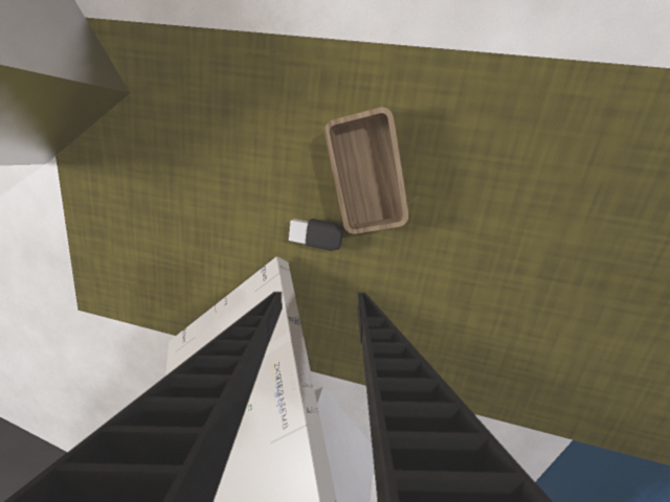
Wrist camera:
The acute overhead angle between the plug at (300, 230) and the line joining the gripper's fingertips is 8 deg.
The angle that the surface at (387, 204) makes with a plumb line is 90 deg.
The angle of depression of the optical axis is 69 deg.
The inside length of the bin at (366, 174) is 0.070 m.
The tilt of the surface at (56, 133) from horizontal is 90 deg.
